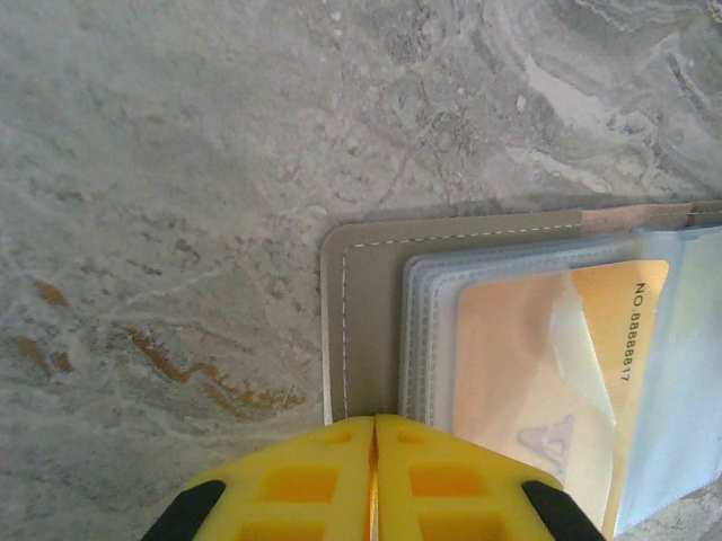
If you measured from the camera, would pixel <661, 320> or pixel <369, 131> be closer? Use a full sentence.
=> Of pixel <369, 131> and pixel <661, 320>, the one nearer the lens is pixel <369, 131>.
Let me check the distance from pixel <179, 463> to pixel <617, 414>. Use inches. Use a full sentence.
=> Pixel <179, 463> and pixel <617, 414> are 3.9 inches apart.
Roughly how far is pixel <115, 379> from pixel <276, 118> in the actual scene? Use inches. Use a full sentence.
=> The vector from pixel <115, 379> to pixel <276, 118> has a length of 1.9 inches.
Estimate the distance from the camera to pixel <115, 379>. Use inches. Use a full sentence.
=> Relative to the camera, pixel <115, 379> sits at a depth of 2.8 inches.
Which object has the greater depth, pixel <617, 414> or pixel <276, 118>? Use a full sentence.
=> Of pixel <617, 414> and pixel <276, 118>, the one sitting further away is pixel <617, 414>.
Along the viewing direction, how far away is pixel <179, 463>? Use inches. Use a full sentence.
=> From the lens, pixel <179, 463> is about 3.1 inches away.
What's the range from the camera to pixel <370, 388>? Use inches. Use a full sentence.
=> By my estimate, pixel <370, 388> is 3.5 inches from the camera.
